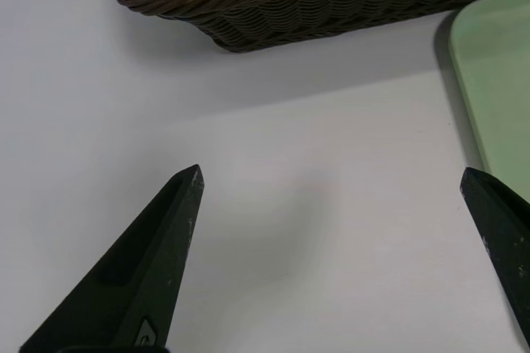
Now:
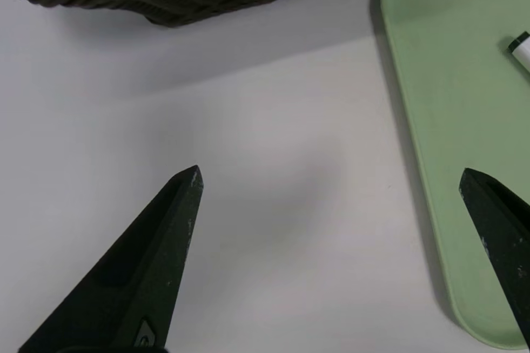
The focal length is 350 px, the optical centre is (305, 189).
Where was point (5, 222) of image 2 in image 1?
[42, 237]
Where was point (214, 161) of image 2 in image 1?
[277, 183]
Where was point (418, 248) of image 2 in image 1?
[495, 278]
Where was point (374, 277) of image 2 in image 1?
[449, 309]
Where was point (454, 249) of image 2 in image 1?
out of view
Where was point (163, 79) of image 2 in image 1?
[227, 100]
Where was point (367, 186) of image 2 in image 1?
[439, 213]
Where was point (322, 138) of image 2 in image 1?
[391, 164]
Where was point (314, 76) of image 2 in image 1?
[382, 105]
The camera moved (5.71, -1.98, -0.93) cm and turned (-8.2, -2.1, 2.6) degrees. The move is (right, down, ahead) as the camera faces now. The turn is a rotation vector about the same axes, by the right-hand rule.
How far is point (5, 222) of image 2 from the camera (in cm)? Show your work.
In image 1: (42, 237)
Lens distortion: small
With the camera's turn undone = (42, 237) rotated by (8.2, 2.1, -2.6) degrees = (66, 197)
Parallax in x = 66 − 5 = 61 px
Pixels from centre = 66 − 305 = -239 px
Depth = (focal length × move right − pixels from centre × move ahead) ÷ parallax = (350 × 5.71 − (-239) × (-0.93)) ÷ 61 = (1998.5 − 222.27) ÷ 61 = 1776.23 ÷ 61 = 29.1 cm
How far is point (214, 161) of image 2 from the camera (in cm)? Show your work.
In image 1: (277, 183)
Lens distortion: small
With the camera's turn undone = (277, 183) rotated by (8.2, 2.1, -2.6) degrees = (288, 134)
Parallax in x = 288 − 214 = 74 px
Pixels from centre = 288 − 305 = -17 px
Depth = (focal length × move right − pixels from centre × move ahead) ÷ parallax = (350 × 5.71 − (-17) × (-0.93)) ÷ 74 = (1998.5 − 15.81) ÷ 74 = 1982.69 ÷ 74 = 26.8 cm
